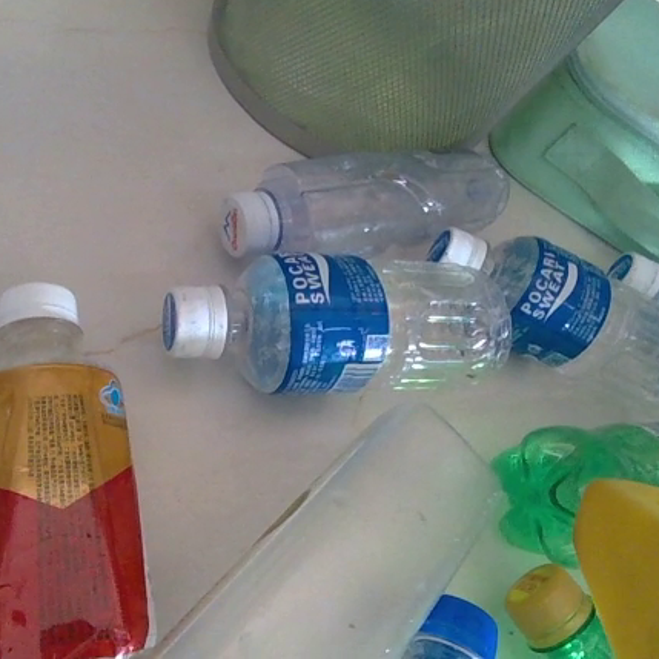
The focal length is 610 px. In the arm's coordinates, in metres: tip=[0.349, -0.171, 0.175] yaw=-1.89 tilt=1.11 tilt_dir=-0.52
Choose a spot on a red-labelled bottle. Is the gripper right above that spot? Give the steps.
Red-labelled bottle: at (54, 521)
Spot straight below the gripper: (140, 608)
Offset right in the image ≈ -0.029 m
Offset up in the image ≈ 0.020 m
Image right, in the arm's axes = (cos(yaw), sin(yaw)) = (cos(-1.89), sin(-1.89)) = (-0.314, -0.949)
Image up, in the arm's axes = (-sin(yaw), cos(yaw)) = (0.949, -0.314)
Move = offset right · image right + offset up · image up = -0.029 · (-0.314, -0.949) + 0.020 · (0.949, -0.314) = (0.028, 0.021) m
Goal = tip + move = (0.349, -0.171) + (0.028, 0.021) = (0.377, -0.150) m
Distance to move = √(0.028² + 0.021²) = 0.035 m
Lined up (within 0.02 m)? 0.035 ≥ 0.02, so no
